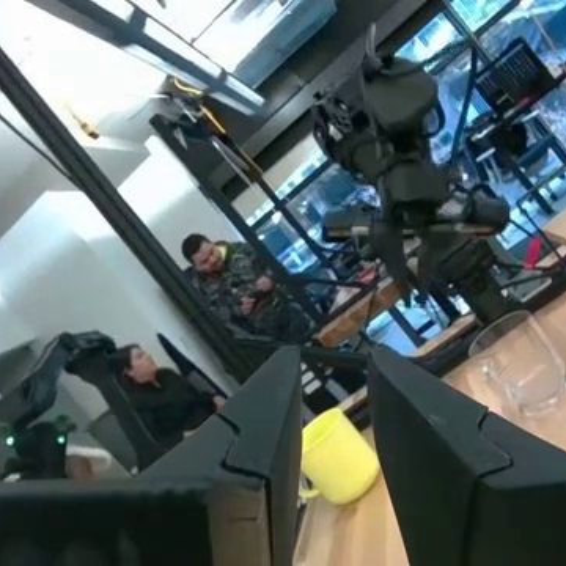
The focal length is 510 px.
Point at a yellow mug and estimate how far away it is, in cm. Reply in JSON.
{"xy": [340, 455], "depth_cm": 61.2}
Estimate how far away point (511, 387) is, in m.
0.572
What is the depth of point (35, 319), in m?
3.949
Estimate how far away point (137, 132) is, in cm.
404.1
